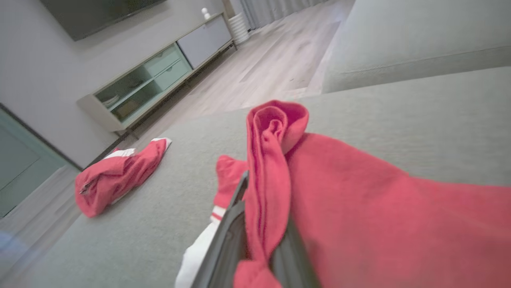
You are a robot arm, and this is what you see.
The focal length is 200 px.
Input: Dragging the red cloth at (119, 173) to the left in the image: toward the centre or away from the centre?
Output: away from the centre
Input: Seen through the back of a slide of this image, which side holds the red cloth at (119, 173), right or left?
Output: right
